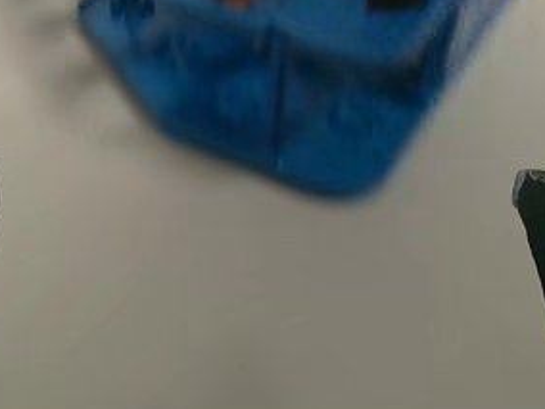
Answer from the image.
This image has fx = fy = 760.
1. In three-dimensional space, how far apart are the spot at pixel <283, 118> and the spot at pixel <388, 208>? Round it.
They're about 0.04 metres apart.
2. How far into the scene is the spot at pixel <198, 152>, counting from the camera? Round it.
It's 0.23 metres away.
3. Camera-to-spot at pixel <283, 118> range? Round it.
I'd estimate 0.22 metres.
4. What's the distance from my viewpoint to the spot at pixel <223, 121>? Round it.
Roughly 0.23 metres from the viewpoint.
